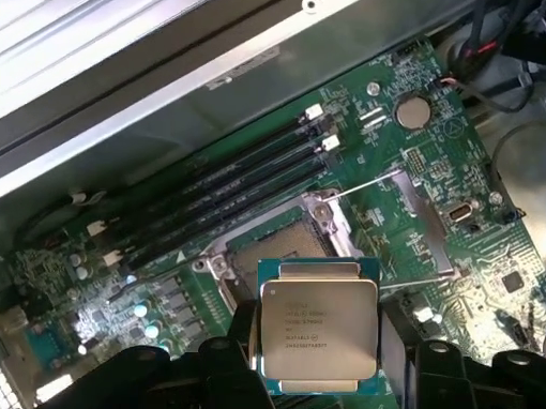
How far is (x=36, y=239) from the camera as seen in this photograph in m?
0.264

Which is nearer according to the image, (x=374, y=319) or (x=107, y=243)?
(x=374, y=319)

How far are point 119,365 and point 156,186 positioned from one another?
0.583 ft

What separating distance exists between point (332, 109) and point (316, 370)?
16.4 cm

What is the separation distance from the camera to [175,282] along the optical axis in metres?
0.264

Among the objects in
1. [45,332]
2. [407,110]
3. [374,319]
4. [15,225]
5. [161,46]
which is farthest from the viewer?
[45,332]

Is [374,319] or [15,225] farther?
[15,225]

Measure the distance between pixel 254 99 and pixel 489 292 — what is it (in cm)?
18.6

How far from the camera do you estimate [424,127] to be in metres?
0.253

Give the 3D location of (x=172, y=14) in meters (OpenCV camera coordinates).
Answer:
(-0.068, -0.129, 0.284)

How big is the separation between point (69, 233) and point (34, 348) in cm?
7.3

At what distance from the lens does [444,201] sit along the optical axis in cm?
25.6

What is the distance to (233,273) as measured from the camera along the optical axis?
262 mm

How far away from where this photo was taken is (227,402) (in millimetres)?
83

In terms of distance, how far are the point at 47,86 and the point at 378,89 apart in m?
0.224

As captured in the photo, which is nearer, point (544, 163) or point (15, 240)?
point (15, 240)

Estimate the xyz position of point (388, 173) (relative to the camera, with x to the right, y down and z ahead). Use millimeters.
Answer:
(71, -19, 256)

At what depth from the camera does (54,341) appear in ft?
0.892

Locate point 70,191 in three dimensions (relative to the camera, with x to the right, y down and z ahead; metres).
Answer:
(-0.108, -0.007, 0.225)

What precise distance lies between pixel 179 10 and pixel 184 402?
0.849ft

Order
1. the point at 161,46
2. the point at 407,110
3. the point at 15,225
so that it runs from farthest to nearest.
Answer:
the point at 407,110
the point at 15,225
the point at 161,46

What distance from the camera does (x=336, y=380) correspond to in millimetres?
142

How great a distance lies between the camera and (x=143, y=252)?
26.8 cm
